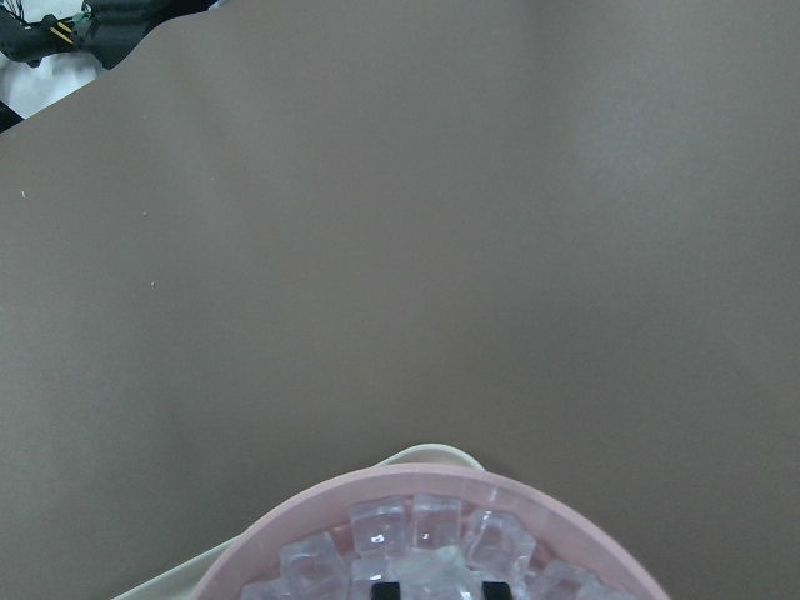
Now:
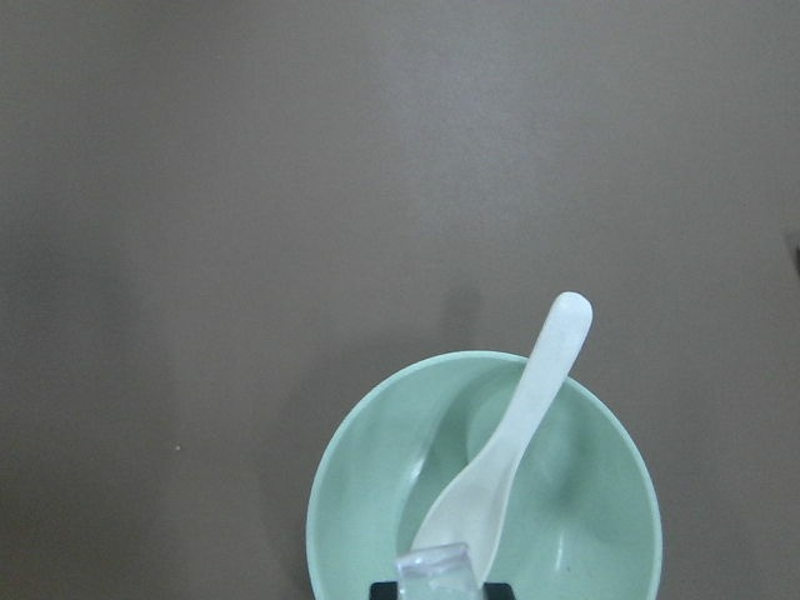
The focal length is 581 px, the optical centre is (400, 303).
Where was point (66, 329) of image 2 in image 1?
[627, 375]
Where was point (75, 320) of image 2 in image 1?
[630, 365]
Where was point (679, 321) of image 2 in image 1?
out of view
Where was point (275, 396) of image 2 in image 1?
out of view
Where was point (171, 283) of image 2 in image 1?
[703, 303]
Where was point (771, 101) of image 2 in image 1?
out of view
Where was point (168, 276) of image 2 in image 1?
[696, 298]
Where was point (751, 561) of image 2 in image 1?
out of view
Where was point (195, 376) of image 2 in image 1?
[782, 383]
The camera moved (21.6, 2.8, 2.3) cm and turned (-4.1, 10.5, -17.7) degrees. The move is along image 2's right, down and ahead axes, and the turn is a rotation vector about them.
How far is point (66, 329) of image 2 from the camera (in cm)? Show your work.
In image 1: (627, 375)
Lens distortion: small
Corrected for the turn = (627, 375) rotated by (4.1, -10.5, 17.7) degrees = (487, 377)
Shift in x = 487 - 66 = 421 px
Pixels from centre = 487 - 400 = 87 px
Depth = (focal length * move right - pixels from centre * move ahead) / shift = (581 * 21.6 - 87 * 2.3) / 421 = (12549.6 - 200.1) / 421 = 12349.5 / 421 = 29.3 cm
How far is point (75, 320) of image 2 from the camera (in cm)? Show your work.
In image 1: (630, 365)
Lens distortion: small
Corrected for the turn = (630, 365) rotated by (4.1, -10.5, 17.7) degrees = (493, 369)
Shift in x = 493 - 75 = 418 px
Pixels from centre = 493 - 400 = 93 px
Depth = (focal length * move right - pixels from centre * move ahead) / shift = (581 * 21.6 - 93 * 2.3) / 418 = (12549.6 - 213.9) / 418 = 12335.7 / 418 = 29.5 cm
